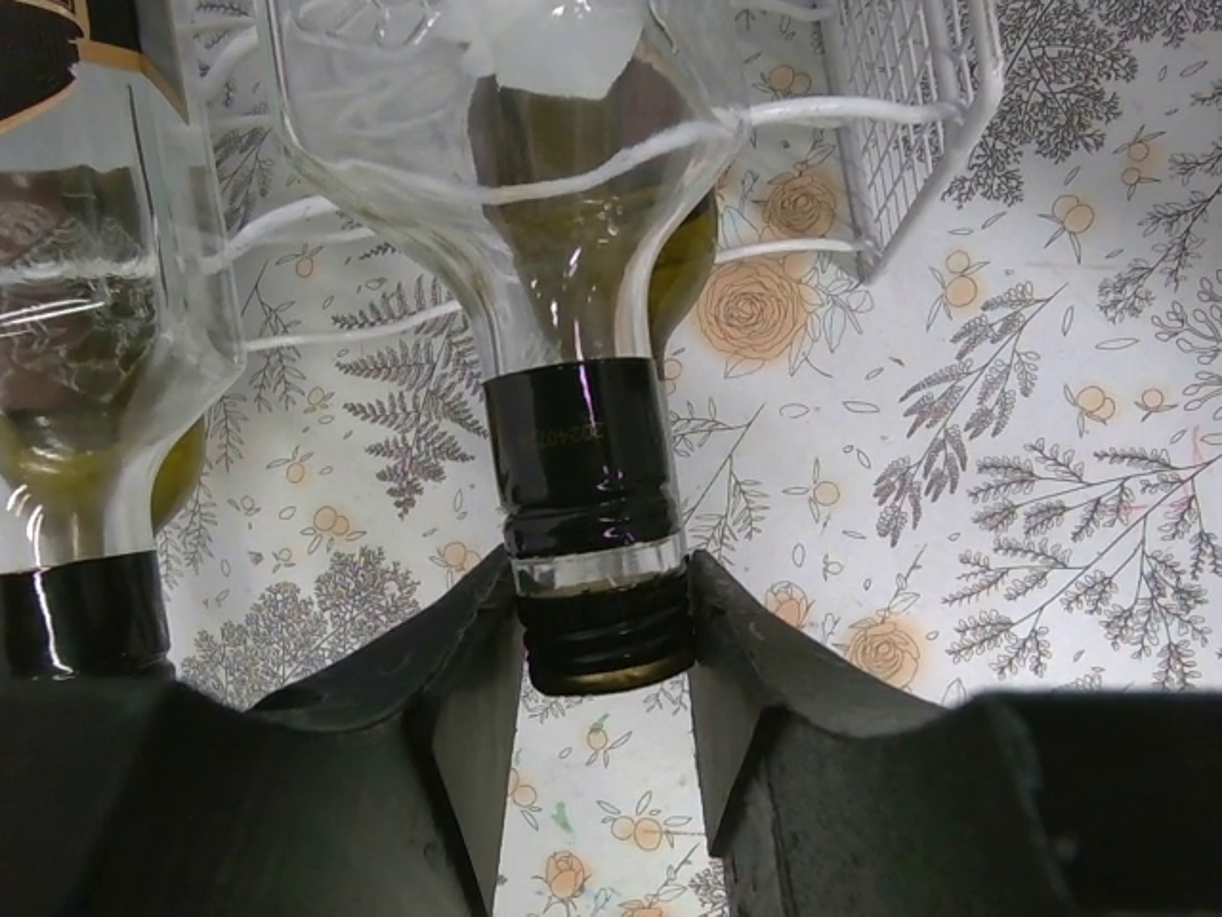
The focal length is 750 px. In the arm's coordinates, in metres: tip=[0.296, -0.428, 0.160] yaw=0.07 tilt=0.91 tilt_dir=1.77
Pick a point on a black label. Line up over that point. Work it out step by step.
Black label: at (579, 434)
Where the gripper would land: (604, 562)
Error right in the image ≈ 0.003 m
Error up in the image ≈ 0.023 m
Image right, in the arm's axes = (cos(yaw), sin(yaw)) = (cos(0.07), sin(0.07)) = (0.998, 0.070)
Image up, in the arm's axes = (-sin(yaw), cos(yaw)) = (-0.070, 0.998)
Move = error right × image right + error up × image up = 0.003 × (0.998, 0.070) + 0.023 × (-0.070, 0.998) = (0.001, 0.023) m
Goal = tip + move = (0.296, -0.428) + (0.001, 0.023) = (0.297, -0.405) m
Length of the move = √(0.001² + 0.023²) = 0.023 m
Lined up already (within 0.02 m)? 0.023 ≥ 0.02, so no
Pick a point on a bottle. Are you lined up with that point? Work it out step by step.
Bottle: at (121, 342)
Where the gripper would land: (604, 562)
Error right in the image ≈ -0.076 m
Error up in the image ≈ 0.038 m
Image right, in the arm's axes = (cos(yaw), sin(yaw)) = (cos(0.07), sin(0.07)) = (0.998, 0.070)
Image up, in the arm's axes = (-sin(yaw), cos(yaw)) = (-0.070, 0.998)
Move = error right × image right + error up × image up = -0.076 × (0.998, 0.070) + 0.038 × (-0.070, 0.998) = (-0.079, 0.033) m
Goal = tip + move = (0.296, -0.428) + (-0.079, 0.033) = (0.217, -0.395) m
Length of the move = √((-0.079)² + 0.033²) = 0.086 m
Lined up (within 0.02 m)? 0.086 ≥ 0.02, so no
